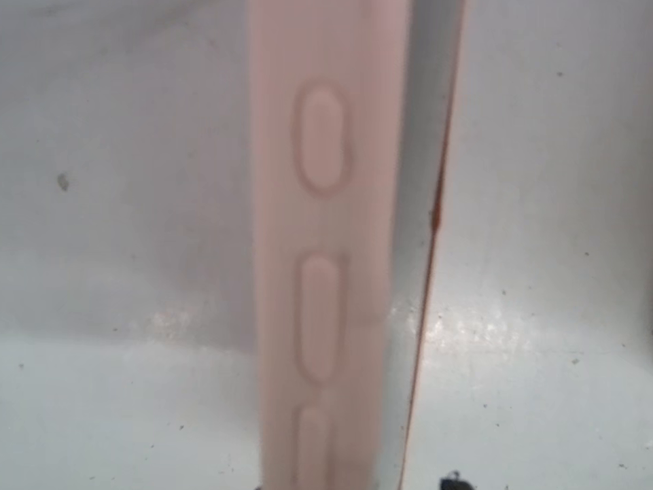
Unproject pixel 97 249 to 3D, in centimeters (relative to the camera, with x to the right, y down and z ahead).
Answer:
(-4.9, 0.1, 10.1)

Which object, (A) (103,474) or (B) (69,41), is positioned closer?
(B) (69,41)

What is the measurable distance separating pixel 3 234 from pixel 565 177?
128 mm

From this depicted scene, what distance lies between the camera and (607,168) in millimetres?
113

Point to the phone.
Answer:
[326,188]

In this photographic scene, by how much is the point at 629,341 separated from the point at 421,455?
2.85 inches

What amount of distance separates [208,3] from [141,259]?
0.171 feet

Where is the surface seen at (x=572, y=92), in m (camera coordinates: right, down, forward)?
(0.057, -0.033, 0.104)

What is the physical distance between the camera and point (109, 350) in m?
0.11

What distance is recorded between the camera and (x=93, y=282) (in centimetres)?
10.4

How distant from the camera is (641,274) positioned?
128 millimetres

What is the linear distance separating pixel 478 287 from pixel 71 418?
108 millimetres

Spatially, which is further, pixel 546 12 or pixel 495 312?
pixel 495 312

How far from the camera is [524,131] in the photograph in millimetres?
106

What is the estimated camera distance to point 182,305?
0.11 metres

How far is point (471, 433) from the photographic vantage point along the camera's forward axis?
0.14 metres

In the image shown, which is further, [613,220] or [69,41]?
[613,220]

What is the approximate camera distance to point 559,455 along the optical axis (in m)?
0.15
